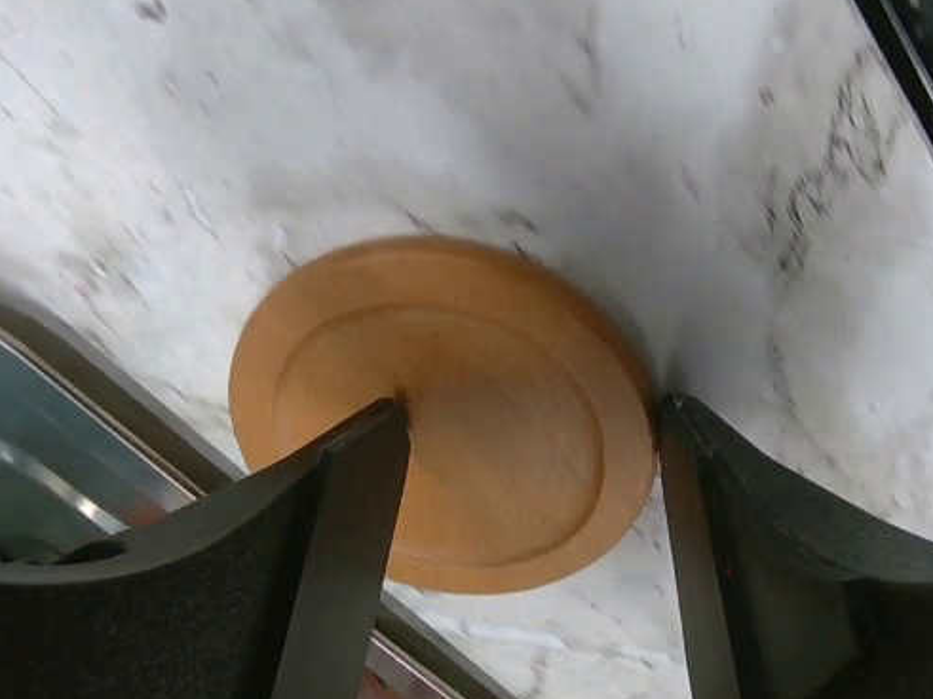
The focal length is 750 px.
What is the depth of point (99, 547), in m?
0.076
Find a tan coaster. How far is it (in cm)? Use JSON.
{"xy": [525, 392], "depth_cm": 14.5}
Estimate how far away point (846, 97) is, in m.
0.117
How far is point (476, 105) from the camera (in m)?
0.124
